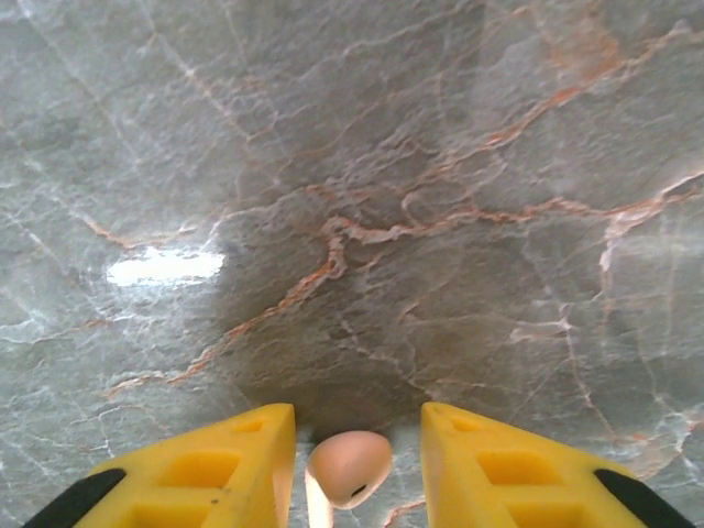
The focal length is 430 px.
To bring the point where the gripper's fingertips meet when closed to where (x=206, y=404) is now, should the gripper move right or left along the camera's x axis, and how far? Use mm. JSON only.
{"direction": "left", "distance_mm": 33}

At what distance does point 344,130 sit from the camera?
67 millimetres

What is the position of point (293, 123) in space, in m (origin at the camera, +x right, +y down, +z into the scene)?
(-0.010, -0.021, 0.067)

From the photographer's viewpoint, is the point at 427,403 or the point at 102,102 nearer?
the point at 102,102

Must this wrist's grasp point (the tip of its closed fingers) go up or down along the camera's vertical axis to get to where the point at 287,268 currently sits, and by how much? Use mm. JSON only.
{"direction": "up", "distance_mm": 34}

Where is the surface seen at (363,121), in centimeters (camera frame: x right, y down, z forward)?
(0.1, -2.2, 6.7)

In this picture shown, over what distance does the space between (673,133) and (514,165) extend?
0.080 ft

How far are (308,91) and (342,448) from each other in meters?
0.071

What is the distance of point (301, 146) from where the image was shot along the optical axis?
69 mm

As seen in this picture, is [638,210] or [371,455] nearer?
[638,210]

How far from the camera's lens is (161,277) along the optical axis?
0.079m

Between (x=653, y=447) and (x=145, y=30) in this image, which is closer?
(x=145, y=30)

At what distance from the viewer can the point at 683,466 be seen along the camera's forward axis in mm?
95

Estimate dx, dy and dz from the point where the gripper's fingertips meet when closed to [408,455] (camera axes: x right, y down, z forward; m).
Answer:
(0.011, 0.009, 0.003)

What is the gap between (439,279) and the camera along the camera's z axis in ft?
0.255

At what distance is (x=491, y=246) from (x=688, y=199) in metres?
0.032

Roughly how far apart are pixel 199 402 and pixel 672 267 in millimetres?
95

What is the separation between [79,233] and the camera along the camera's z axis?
0.250 feet

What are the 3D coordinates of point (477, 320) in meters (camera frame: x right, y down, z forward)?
(0.023, 0.011, 0.081)

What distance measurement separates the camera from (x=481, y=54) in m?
0.062

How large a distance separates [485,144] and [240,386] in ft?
0.219

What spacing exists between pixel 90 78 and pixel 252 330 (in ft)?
0.163

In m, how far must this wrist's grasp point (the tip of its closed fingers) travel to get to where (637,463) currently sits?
0.063

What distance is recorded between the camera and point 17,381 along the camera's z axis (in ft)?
0.298

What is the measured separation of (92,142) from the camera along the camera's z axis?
0.228 ft
